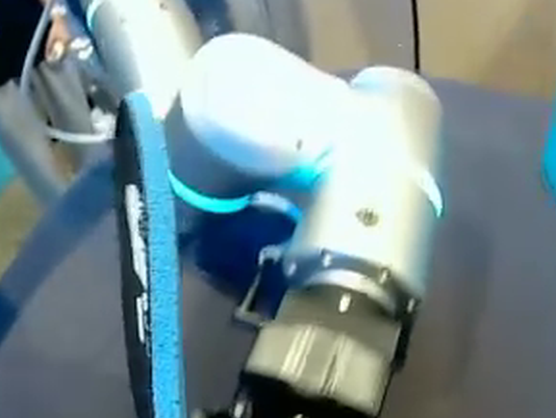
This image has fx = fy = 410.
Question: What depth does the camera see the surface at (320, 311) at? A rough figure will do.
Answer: 19 cm.

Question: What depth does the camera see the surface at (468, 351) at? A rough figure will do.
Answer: 29 cm.

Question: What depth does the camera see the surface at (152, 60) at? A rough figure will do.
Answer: 33 cm.

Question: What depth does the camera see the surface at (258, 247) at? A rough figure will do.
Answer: 39 cm.

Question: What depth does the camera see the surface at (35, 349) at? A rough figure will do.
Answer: 32 cm.

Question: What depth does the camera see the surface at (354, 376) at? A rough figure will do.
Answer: 16 cm.

